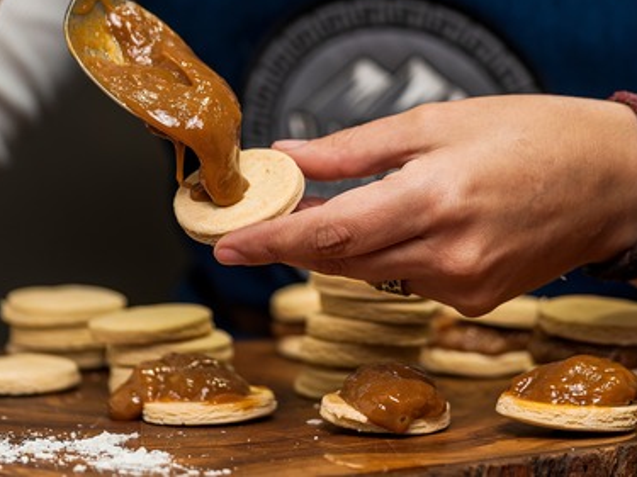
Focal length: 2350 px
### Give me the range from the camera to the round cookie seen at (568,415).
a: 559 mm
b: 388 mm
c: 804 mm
c

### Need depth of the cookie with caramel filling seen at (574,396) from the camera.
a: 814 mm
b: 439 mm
a

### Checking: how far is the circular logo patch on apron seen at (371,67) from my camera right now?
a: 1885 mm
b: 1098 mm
b

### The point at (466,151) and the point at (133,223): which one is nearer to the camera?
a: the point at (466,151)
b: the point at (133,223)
a

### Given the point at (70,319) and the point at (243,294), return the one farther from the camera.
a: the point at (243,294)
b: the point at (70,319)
a

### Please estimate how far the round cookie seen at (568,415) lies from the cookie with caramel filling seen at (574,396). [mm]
11 mm.

